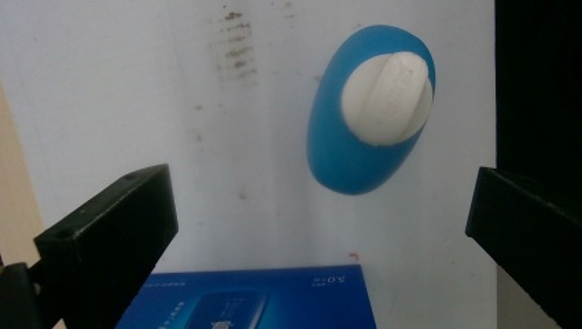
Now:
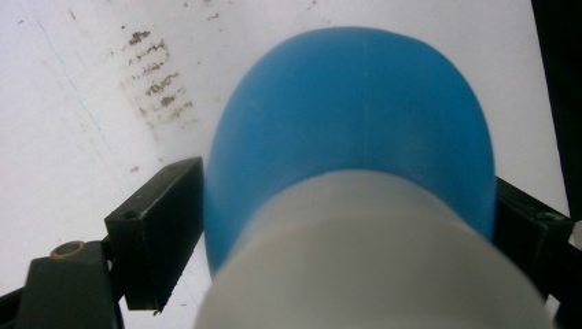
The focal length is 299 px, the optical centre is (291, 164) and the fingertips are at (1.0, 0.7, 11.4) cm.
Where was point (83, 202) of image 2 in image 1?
[149, 123]
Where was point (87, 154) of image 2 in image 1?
[166, 88]
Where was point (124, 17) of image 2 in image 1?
[227, 1]
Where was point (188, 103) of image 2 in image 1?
[254, 70]
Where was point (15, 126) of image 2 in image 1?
[119, 55]
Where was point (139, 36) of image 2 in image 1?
[233, 15]
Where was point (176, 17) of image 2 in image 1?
[263, 10]
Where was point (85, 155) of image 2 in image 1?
[164, 89]
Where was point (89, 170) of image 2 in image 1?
[163, 101]
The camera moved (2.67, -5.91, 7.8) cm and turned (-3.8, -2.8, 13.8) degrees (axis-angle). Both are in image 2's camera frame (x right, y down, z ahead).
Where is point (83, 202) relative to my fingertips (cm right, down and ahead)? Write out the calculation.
Same point in image 1: (149, 123)
Lens distortion: small
With the camera's turn undone = (149, 123) rotated by (3.8, 2.8, -13.8) degrees = (158, 137)
Disparity in x = 158 - 83 = 75 px
Pixels from centre = 158 - 291 = -133 px
Depth = (focal length * move right - pixels from centre * move ahead) / disparity = (299 * 2.67 - (-133) * 7.8) / 75 = (798.33 - (-1037.4)) / 75 = 1835.73 / 75 = 24.5 cm
Right of the camera: about -17.3 cm
Down from the camera: about 3.1 cm
Offset = (right, down, depth) - fingertips = (-17.3, 3.1, 24.5) - (1.0, 0.7, 11.4) = (-18.3, 2.4, 13.1) cm
Between the fingers? no
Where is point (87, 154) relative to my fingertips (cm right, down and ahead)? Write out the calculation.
Same point in image 1: (166, 88)
Lens distortion: small
With the camera's turn undone = (166, 88) rotated by (3.8, 2.8, -13.8) degrees = (164, 99)
Disparity in x = 164 - 87 = 77 px
Pixels from centre = 164 - 291 = -127 px
Depth = (focal length * move right - pixels from centre * move ahead) / disparity = (299 * 2.67 - (-127) * 7.8) / 77 = (798.33 - (-990.6)) / 77 = 1788.93 / 77 = 23.2 cm
Right of the camera: about -16.0 cm
Down from the camera: about -0.8 cm
Offset = (right, down, depth) - fingertips = (-16.0, -0.8, 23.2) - (1.0, 0.7, 11.4) = (-17.0, -1.5, 11.8) cm
Between the fingers? no
